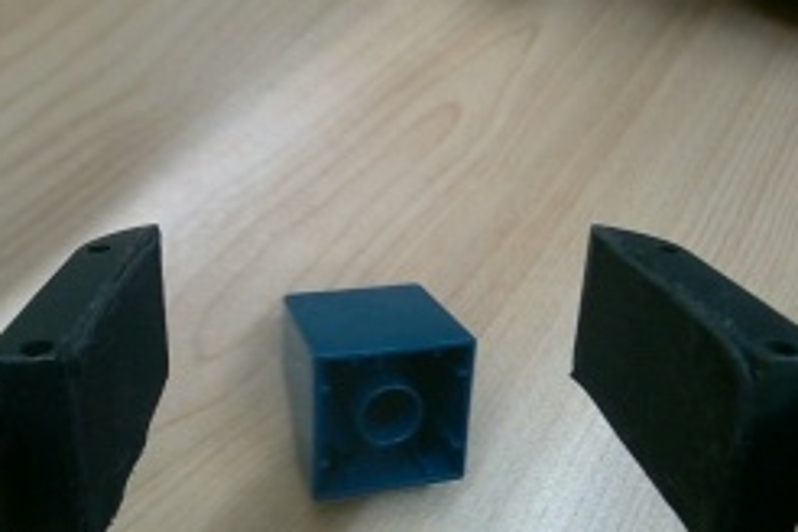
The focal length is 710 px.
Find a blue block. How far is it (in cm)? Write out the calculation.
Pixel: (377, 345)
Opposite edges: (376, 291), (390, 488)
Apparent span = √((390 - 376)² + (488 - 291)²) = 197 px
Real span ≈ 3.9 cm
Distance = focal length × real span / apparent span = 710 × 3.9 / 197 = 14.1 cm
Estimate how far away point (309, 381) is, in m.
0.13
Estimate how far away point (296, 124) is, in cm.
19.0
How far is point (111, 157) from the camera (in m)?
0.17
